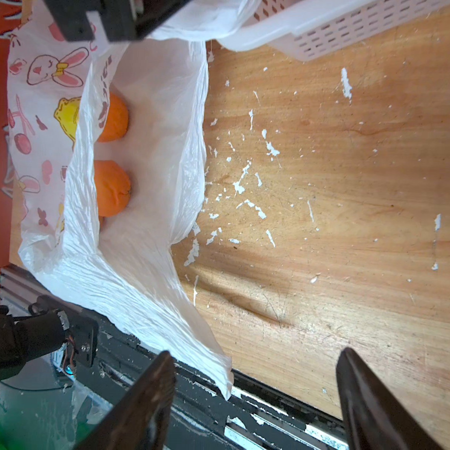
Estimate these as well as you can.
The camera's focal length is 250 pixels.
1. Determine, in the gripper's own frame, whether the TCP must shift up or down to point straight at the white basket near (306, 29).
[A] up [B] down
A
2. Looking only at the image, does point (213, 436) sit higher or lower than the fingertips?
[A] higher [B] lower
B
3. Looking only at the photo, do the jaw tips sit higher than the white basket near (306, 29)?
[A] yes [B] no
B
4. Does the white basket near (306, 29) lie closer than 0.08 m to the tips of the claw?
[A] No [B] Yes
A
